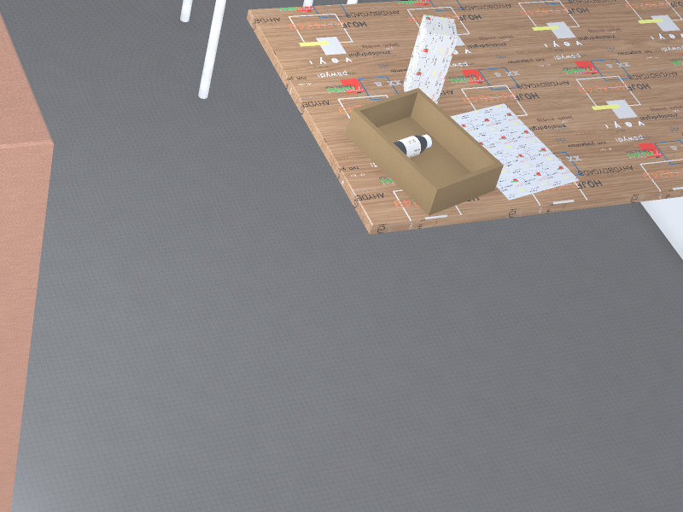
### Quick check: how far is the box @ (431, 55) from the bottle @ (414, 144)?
0.8 feet

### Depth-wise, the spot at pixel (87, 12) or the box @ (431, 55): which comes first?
The box @ (431, 55)

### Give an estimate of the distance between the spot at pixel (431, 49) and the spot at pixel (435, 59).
0.1 feet

